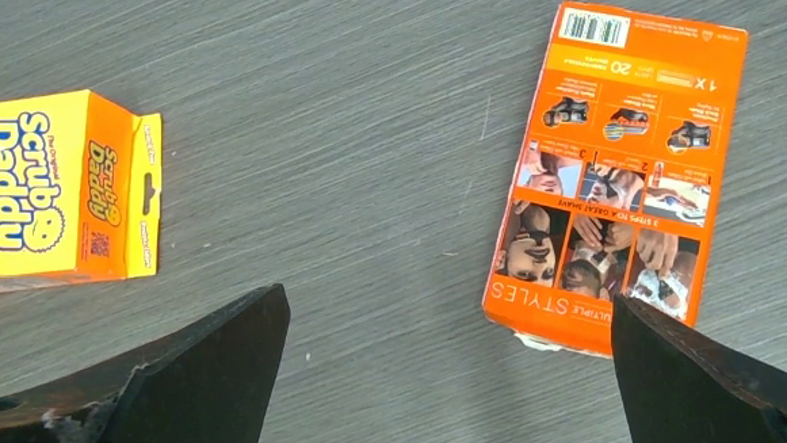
The lateral offset of the orange printed box near x=615, y=190 from the gripper fingertips is 8.2 cm right.
Along where the gripper points, the separation between its tips and the Scrub Daddy box near x=20, y=180 is 14.5 cm.
In this image, the depth of the orange printed box near x=615, y=190 is roughly 29.4 cm.
Centering the tool tip on the Scrub Daddy box near x=20, y=180 calls for a sideways translation of 23.7 cm left.
